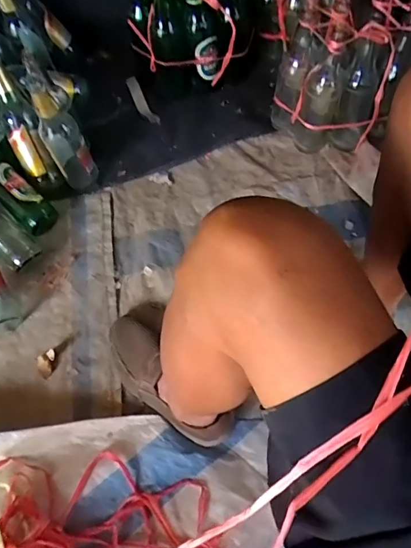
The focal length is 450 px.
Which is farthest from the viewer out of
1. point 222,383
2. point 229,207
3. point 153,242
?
point 153,242

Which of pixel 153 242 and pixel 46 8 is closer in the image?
pixel 153 242

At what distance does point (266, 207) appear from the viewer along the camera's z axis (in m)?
0.323

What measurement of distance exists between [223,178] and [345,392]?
0.765 metres

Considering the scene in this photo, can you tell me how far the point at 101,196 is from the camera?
3.303 ft

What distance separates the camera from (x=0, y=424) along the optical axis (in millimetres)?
788

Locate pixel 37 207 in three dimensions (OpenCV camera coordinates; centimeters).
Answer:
(-34.6, -13.6, 95.0)

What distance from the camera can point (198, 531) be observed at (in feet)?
2.212

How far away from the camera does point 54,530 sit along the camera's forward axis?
2.254 feet

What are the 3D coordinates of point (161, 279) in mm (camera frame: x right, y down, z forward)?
(-85, 12, 882)

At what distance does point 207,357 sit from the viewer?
376mm

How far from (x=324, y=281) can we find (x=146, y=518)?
0.574 metres

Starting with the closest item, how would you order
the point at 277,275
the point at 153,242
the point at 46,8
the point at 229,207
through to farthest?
the point at 277,275 → the point at 229,207 → the point at 153,242 → the point at 46,8

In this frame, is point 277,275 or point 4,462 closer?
point 277,275

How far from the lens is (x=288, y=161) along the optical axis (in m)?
0.995

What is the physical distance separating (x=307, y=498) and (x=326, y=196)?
75.7 cm

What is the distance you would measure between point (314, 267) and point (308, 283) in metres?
0.014

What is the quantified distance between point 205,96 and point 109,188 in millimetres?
327

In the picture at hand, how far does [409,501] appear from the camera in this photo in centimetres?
26.0

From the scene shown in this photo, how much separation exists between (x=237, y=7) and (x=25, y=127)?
1.839ft

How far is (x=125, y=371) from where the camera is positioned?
776mm

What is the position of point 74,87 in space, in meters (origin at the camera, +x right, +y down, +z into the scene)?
(-0.312, -0.447, 1.104)

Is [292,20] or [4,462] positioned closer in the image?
[4,462]
